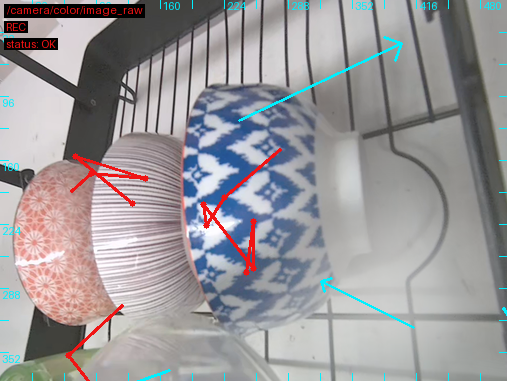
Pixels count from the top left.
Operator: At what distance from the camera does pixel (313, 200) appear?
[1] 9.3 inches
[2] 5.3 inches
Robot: [2] 5.3 inches
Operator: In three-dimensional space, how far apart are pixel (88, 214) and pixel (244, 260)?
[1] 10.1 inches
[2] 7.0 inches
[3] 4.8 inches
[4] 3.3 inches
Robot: [3] 4.8 inches
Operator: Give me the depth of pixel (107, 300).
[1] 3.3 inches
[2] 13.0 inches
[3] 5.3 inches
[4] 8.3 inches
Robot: [4] 8.3 inches
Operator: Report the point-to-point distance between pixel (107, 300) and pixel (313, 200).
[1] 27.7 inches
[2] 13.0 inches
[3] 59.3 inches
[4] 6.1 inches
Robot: [4] 6.1 inches
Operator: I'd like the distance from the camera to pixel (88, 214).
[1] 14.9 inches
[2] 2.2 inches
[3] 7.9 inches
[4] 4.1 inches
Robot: [3] 7.9 inches
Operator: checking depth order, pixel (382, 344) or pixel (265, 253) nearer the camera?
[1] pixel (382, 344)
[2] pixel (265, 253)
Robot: [2] pixel (265, 253)
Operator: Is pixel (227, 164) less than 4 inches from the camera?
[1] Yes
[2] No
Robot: [2] No
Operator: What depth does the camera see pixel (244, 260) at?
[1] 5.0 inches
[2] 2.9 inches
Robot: [1] 5.0 inches
